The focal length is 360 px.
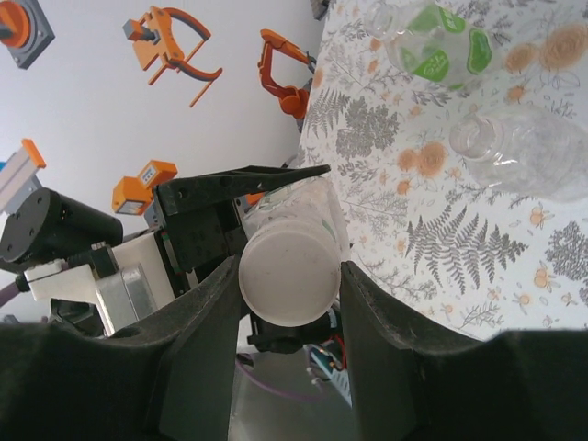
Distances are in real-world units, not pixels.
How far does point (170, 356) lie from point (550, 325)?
0.377 m

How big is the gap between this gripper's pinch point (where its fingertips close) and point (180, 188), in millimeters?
118

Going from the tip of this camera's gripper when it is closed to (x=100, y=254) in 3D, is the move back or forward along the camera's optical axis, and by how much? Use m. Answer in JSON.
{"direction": "forward", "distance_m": 0.043}

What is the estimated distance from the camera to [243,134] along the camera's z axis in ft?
2.605

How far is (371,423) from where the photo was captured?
0.293 feet

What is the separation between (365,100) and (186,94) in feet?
1.174

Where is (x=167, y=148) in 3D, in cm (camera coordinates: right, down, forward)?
(-25.9, -14.3, 72.8)

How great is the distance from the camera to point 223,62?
2.407 ft

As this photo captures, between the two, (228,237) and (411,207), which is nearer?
(228,237)

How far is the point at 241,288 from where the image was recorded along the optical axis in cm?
13.6

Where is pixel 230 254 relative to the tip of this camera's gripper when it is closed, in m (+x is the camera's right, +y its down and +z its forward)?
(-0.049, 0.008, 0.131)

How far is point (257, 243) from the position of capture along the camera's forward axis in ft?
0.441

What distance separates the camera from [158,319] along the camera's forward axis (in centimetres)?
8.4

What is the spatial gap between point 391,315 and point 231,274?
0.191ft

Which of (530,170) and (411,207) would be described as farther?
(411,207)

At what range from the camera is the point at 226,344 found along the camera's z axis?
111mm

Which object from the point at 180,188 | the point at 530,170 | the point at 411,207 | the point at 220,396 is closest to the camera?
the point at 220,396

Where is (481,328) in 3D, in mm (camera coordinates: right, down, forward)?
(201, 118, 387)

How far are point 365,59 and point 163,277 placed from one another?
52.2 cm

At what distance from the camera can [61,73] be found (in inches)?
24.20

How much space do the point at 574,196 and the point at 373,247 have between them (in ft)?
0.891

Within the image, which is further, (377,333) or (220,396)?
(220,396)

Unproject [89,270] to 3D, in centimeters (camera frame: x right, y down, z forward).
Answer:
(-11.0, 2.8, 19.2)

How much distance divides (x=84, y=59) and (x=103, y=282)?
601 millimetres

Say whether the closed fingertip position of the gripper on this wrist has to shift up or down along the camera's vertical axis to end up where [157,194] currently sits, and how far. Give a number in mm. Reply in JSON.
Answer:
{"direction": "up", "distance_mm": 35}

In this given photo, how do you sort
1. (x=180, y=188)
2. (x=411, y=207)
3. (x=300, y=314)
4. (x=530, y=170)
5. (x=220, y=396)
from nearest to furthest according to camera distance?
1. (x=220, y=396)
2. (x=300, y=314)
3. (x=180, y=188)
4. (x=530, y=170)
5. (x=411, y=207)

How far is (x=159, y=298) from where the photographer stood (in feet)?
0.759
